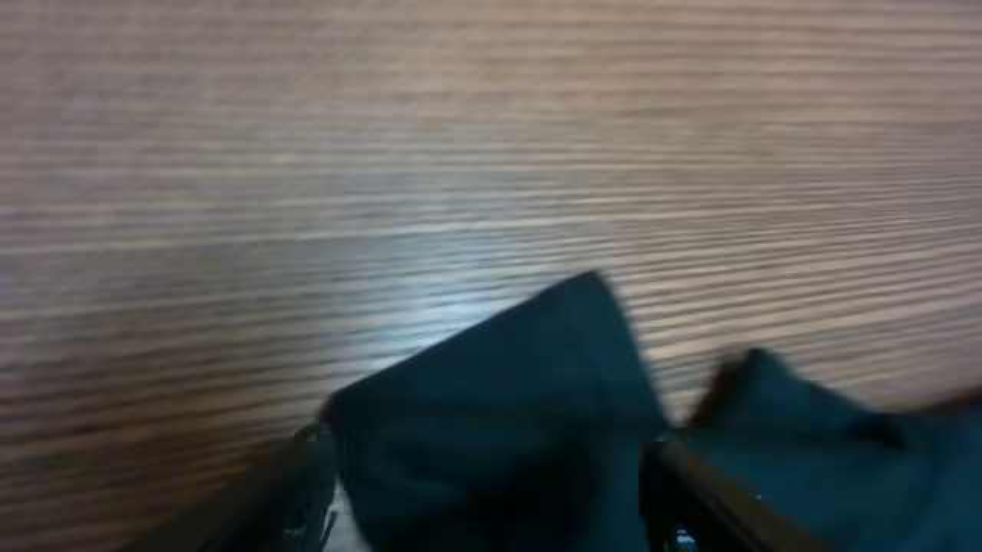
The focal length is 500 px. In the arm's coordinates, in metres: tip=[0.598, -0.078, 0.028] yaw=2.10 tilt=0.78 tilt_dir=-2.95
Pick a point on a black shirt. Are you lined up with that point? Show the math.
Black shirt: at (514, 391)
Spot straight below the gripper: (451, 444)
Error right in the image ≈ 0.017 m
Error up in the image ≈ 0.013 m
Image right, in the arm's axes = (cos(yaw), sin(yaw)) = (cos(2.10), sin(2.10)) = (-0.505, 0.863)
Image up, in the arm's axes = (-sin(yaw), cos(yaw)) = (-0.863, -0.505)
Move = error right × image right + error up × image up = 0.017 × (-0.505, 0.863) + 0.013 × (-0.863, -0.505) = (-0.020, 0.008) m
Goal = tip + move = (0.598, -0.078) + (-0.020, 0.008) = (0.578, -0.070) m
Length of the move = √((-0.020)² + 0.008²) = 0.022 m
Lined up (within 0.02 m)? 0.022 ≥ 0.02, so no
